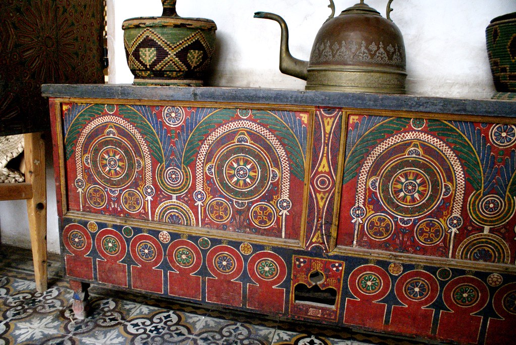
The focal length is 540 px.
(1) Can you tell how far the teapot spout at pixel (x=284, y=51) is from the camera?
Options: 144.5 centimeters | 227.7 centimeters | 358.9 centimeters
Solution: 144.5 centimeters
